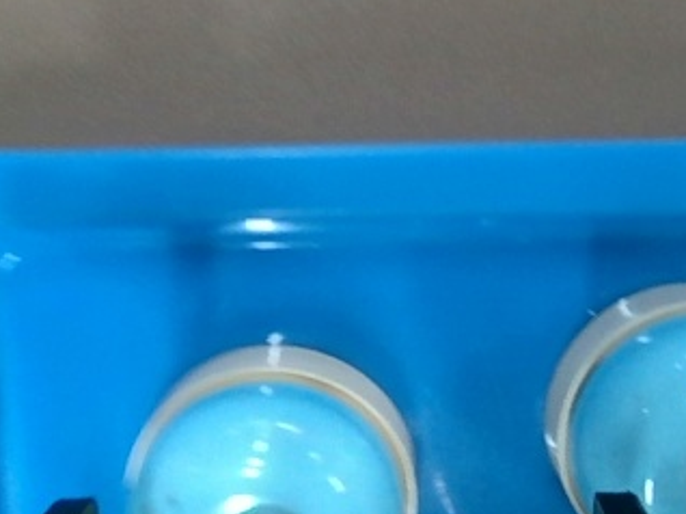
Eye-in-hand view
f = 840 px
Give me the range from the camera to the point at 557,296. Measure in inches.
7.6 in
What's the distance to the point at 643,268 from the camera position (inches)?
7.5 in
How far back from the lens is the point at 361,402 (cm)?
18.2 cm
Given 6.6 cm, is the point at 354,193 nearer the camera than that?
No
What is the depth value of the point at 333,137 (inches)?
7.5 in
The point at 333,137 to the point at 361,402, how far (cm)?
5.9 cm
